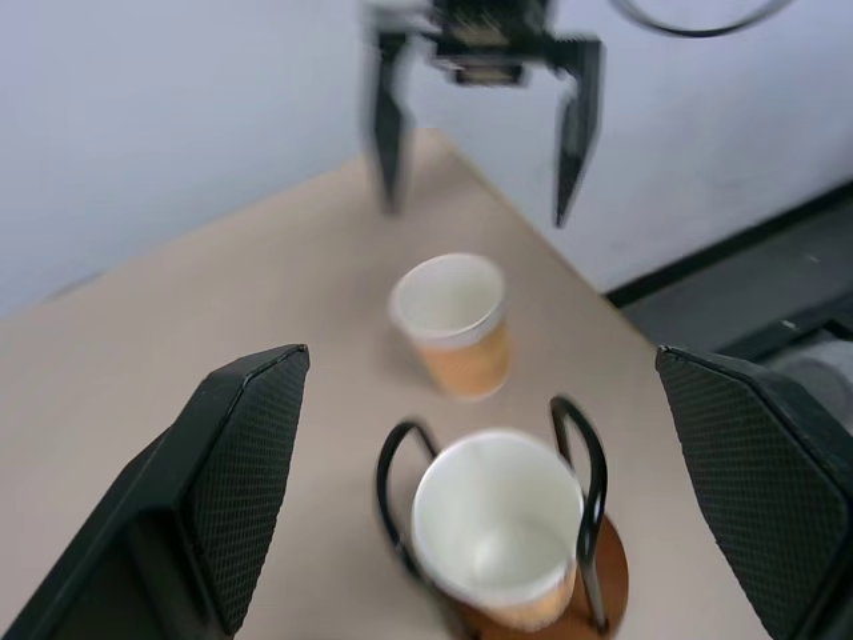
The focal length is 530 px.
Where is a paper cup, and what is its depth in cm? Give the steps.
Location: (445, 306)
Opposite edges: (402, 331), (504, 322)
Apparent size = sqrt((504 - 402)^2 + (331 - 322)^2) = 102 px
True size ≈ 6.2 cm
Distance = focal length * true size / apparent size = 530 * 6.2 / 102 = 32.2 cm
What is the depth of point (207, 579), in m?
0.064
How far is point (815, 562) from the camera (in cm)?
6.3
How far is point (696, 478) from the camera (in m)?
0.090
